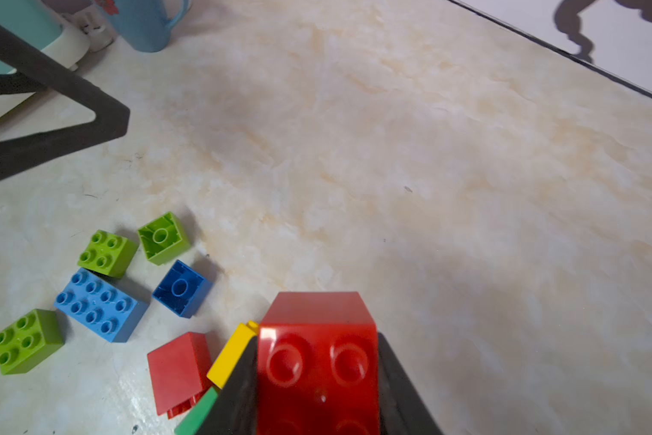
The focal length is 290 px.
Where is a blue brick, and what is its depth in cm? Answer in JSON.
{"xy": [92, 302], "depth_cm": 23.6}
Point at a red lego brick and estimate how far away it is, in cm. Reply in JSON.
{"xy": [318, 409], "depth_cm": 7.4}
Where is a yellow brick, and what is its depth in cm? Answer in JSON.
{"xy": [224, 359], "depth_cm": 20.5}
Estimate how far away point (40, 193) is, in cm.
30.2
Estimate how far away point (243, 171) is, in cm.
31.0
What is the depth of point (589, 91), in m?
0.353
